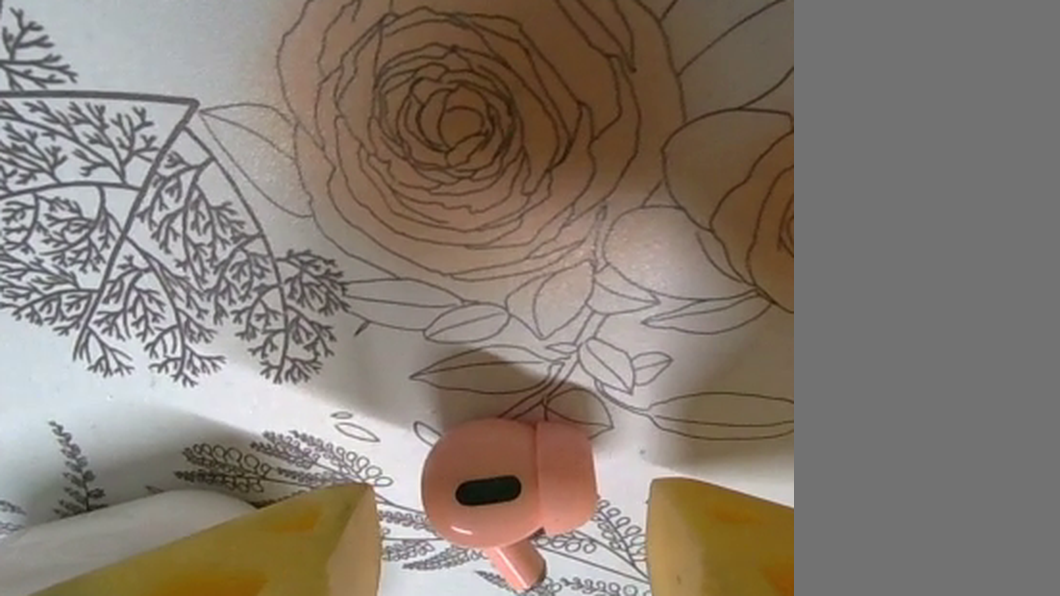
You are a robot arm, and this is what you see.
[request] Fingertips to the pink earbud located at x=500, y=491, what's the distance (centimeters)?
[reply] 0.4 cm
